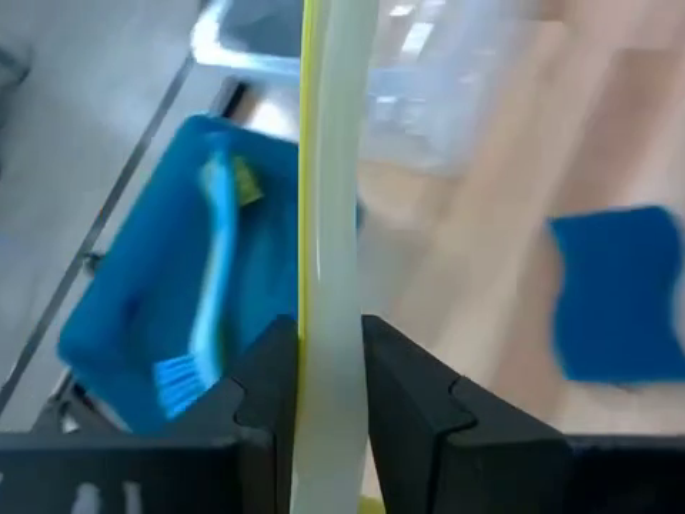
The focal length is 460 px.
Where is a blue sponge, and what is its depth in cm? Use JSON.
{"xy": [620, 244], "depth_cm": 28.4}
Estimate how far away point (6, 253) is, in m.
2.252
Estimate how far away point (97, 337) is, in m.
0.451
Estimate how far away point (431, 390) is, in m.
0.070
